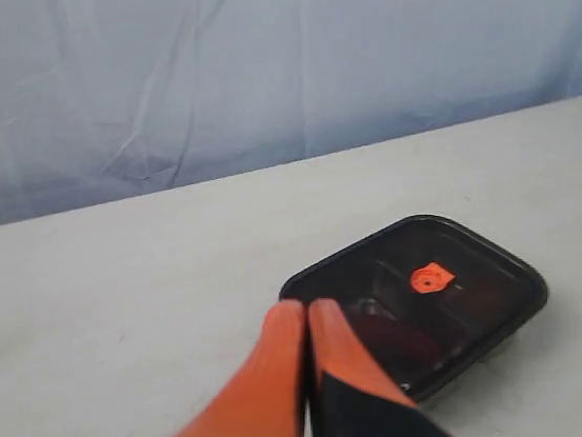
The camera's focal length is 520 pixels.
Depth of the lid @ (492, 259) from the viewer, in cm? The depth is 51.3 cm.
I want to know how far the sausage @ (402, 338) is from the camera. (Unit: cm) Looks like 46.1 cm.
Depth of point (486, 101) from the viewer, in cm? Depth: 92.6 cm.
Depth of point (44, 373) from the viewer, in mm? Looks like 454 mm.
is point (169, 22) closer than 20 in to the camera No
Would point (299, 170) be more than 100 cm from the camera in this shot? No
